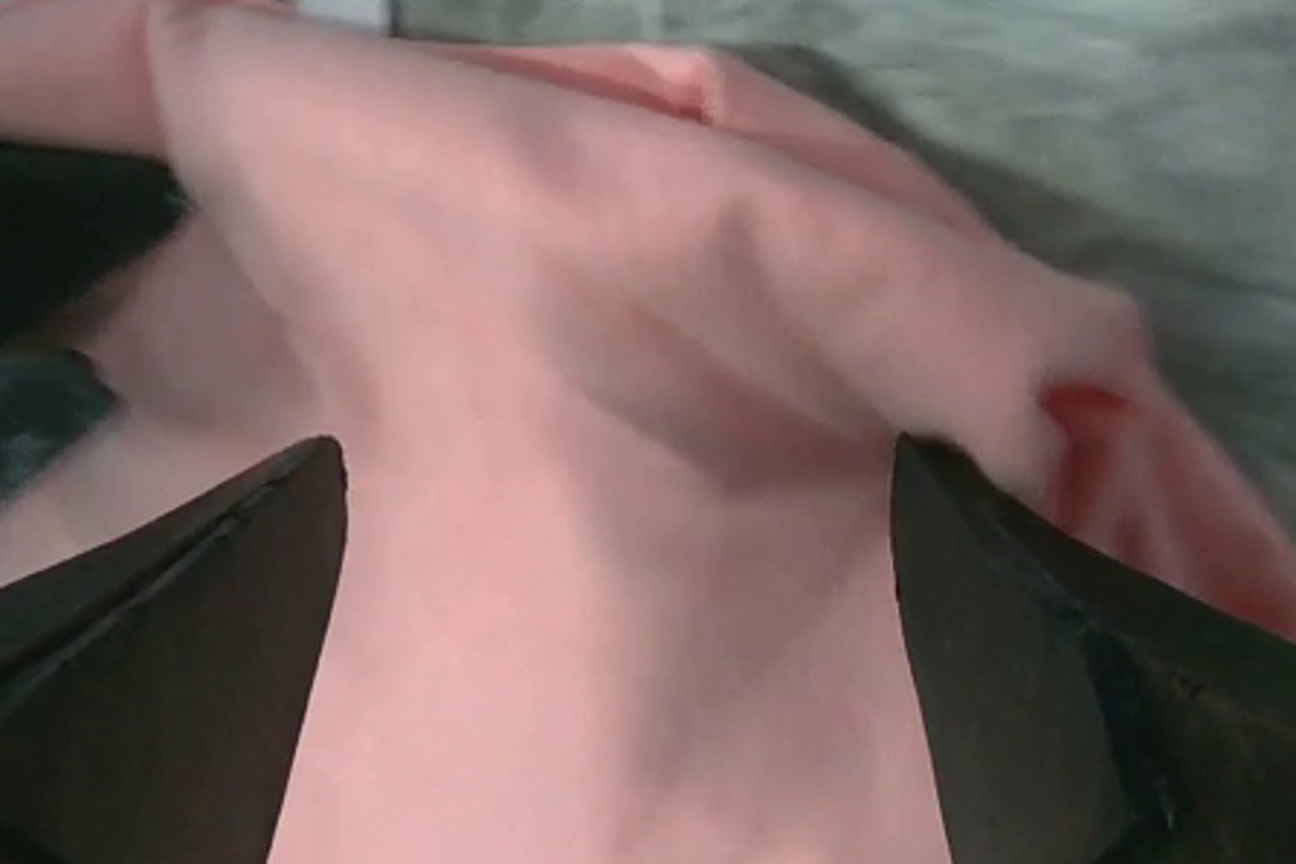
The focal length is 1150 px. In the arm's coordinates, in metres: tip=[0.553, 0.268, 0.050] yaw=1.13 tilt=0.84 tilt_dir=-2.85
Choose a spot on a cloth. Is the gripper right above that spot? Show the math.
Cloth: at (616, 311)
Spot straight below the gripper: (672, 433)
Error right in the picture ≈ -0.006 m
Error up in the picture ≈ 0.017 m
Picture right, in the arm's axes = (cos(yaw), sin(yaw)) = (cos(1.13), sin(1.13)) = (0.427, 0.904)
Picture up, in the arm's axes = (-sin(yaw), cos(yaw)) = (-0.904, 0.427)
Move = error right × picture right + error up × picture up = -0.006 × (0.427, 0.904) + 0.017 × (-0.904, 0.427) = (-0.018, 0.002) m
Goal = tip + move = (0.553, 0.268) + (-0.018, 0.002) = (0.535, 0.270) m
Distance to move = √((-0.018)² + 0.002²) = 0.018 m
Lined up (within 0.02 m)? 0.018 < 0.02, so yes
